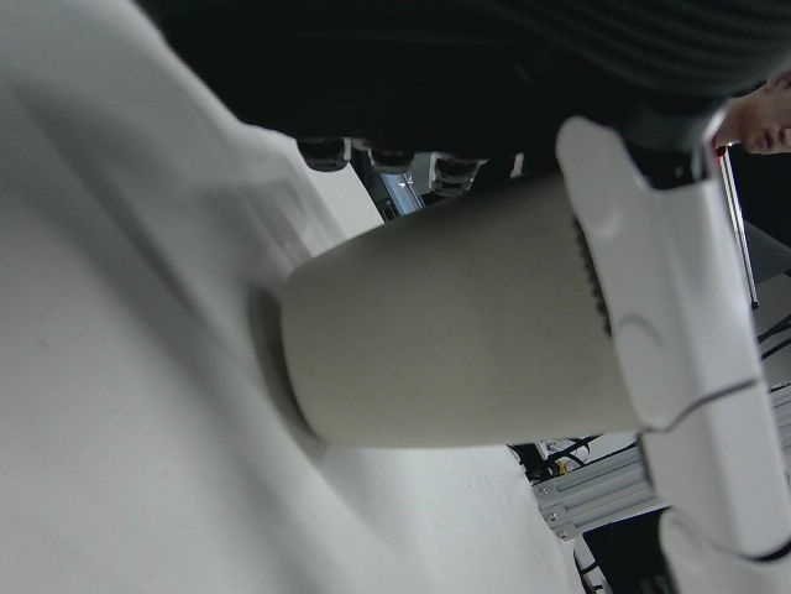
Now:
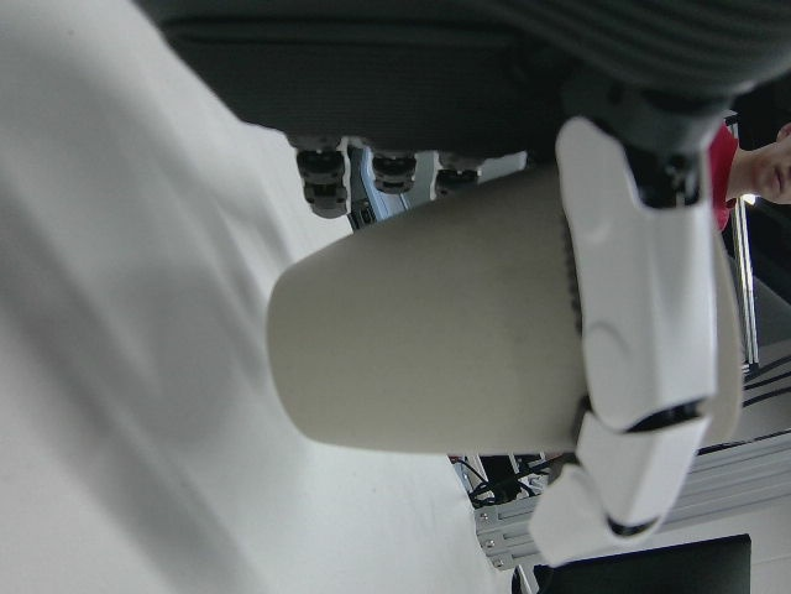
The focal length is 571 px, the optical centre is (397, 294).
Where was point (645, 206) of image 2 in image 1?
moved
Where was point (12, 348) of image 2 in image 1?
[238, 416]
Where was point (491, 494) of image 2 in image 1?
[546, 470]
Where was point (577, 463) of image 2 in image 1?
on the gripper
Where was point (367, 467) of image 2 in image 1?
[459, 464]
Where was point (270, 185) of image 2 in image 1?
[334, 206]
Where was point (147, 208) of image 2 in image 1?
[273, 256]
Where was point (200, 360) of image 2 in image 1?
hidden
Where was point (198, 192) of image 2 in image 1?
[297, 229]
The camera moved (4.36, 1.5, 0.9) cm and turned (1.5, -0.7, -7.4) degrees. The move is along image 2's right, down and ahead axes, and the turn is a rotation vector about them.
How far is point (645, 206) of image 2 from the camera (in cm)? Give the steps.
Match in image 1: it moved, so can't triangulate
Depth by eye: about 7.4 cm
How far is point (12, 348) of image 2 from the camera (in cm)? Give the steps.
Match in image 1: (238, 416)
Lens distortion: small
Corrected for the turn = (238, 416) rotated by (-1.5, 0.7, 7.4) degrees = (229, 410)
Parallax in x = 229 - 12 = 217 px
Pixels from centre = 229 - 397 = -168 px
Depth = (focal length * move right - pixels from centre * move ahead) / parallax = (571 * 4.36 - (-168) * 0.9) / 217 = (2489.56 - (-151.2)) / 217 = 2640.76 / 217 = 12.2 cm
